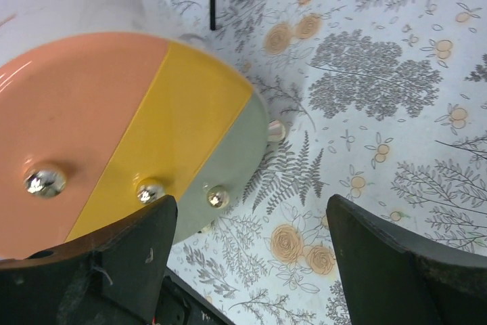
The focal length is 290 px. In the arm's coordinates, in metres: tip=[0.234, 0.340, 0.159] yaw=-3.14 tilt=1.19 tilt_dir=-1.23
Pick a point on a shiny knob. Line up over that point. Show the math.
Shiny knob: at (46, 179)
Going straight down, the gripper lands at: (360, 211)
Error right in the image: about -0.114 m
Error up in the image: about 0.015 m
Image right, in the arm's axes = (cos(yaw), sin(yaw)) = (cos(-3.14), sin(-3.14)) = (-1.000, -0.002)
Image up, in the arm's axes = (-sin(yaw), cos(yaw)) = (0.002, -1.000)
Move = error right * image right + error up * image up = -0.114 * (-1.000, -0.002) + 0.015 * (0.002, -1.000) = (0.114, -0.015) m
Target = tip + move = (0.234, 0.340) + (0.114, -0.015) = (0.348, 0.325) m
Distance to move = sqrt(0.114^2 + (-0.015)^2) = 0.115 m
Lined up already (within 0.02 m)? 0.115 >= 0.02, so no
